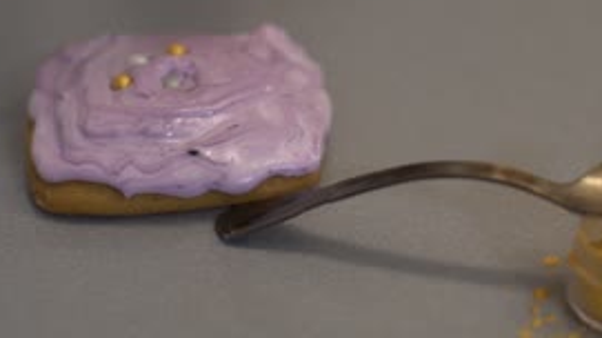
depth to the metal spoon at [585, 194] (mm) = 484
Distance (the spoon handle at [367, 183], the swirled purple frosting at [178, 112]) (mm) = 56
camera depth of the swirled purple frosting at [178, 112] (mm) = 506
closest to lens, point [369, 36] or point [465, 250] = point [465, 250]
